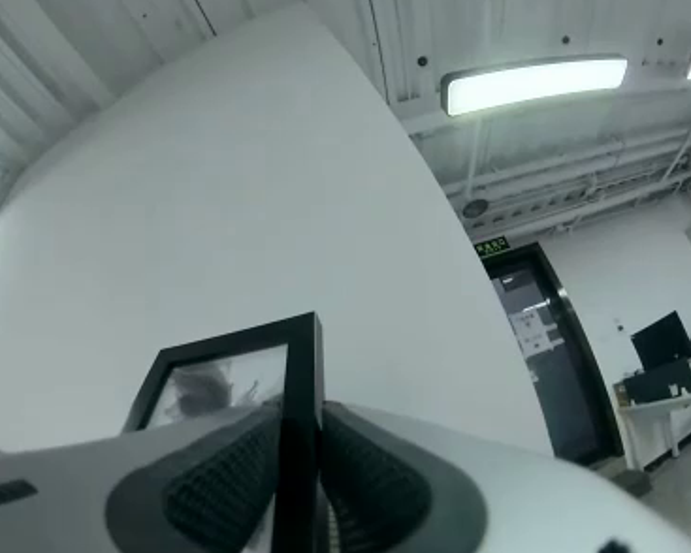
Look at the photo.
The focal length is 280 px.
Operator: Checking: how far is pixel (490, 409) from my camera right now?
Options: 1.0 feet | 0.7 feet | 0.3 feet | 0.5 feet
Robot: 0.7 feet
Operator: Could you estimate how far pixel (479, 228) is from the camera?
Options: 5.1 feet | 9.1 feet | 2.9 feet | 1.6 feet
Robot: 9.1 feet
Operator: Need depth of pixel (443, 157) from the camera.
Options: 4.2 feet | 6.5 feet | 10.1 feet | 15.6 feet
Robot: 6.5 feet
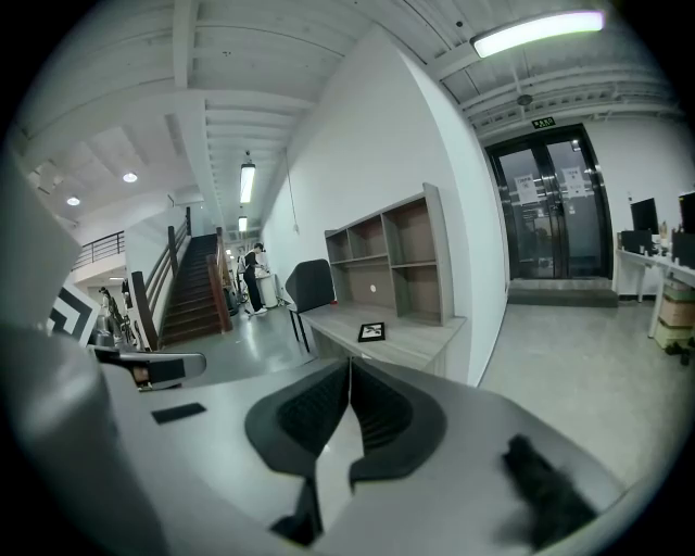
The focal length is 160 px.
Operator: Checking: how far is pixel (344, 228) from my camera right now?
Options: 3.5 feet | 6.5 feet
Robot: 3.5 feet
Operator: Could you estimate how far pixel (216, 352) is from the camera?
Options: 3.6 feet | 5.4 feet
Robot: 5.4 feet
Operator: Need depth of pixel (406, 349) from the camera.
Options: 1.8 feet | 0.6 feet | 1.2 feet | 0.8 feet
Robot: 1.8 feet
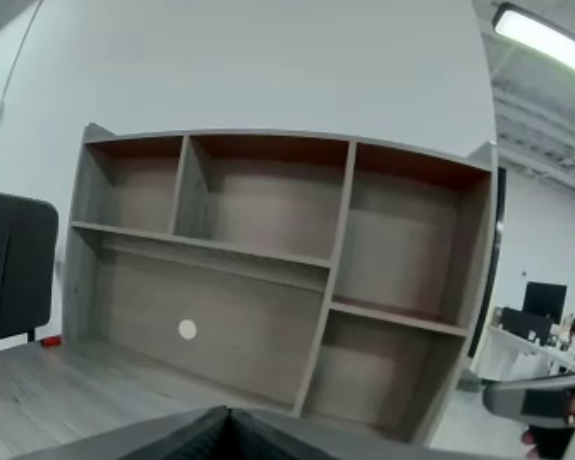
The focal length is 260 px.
Operator: Checking: how far is pixel (244, 414) from my camera right now (feet)?
Robot: 0.3 feet
Operator: Could you estimate how far pixel (167, 352) is from the camera?
Options: 1.9 feet | 3.5 feet | 1.0 feet | 0.5 feet
Robot: 1.9 feet
Operator: Need depth of pixel (388, 163) from the camera.
Options: 0.5 feet | 0.3 feet | 1.7 feet | 0.9 feet
Robot: 1.7 feet
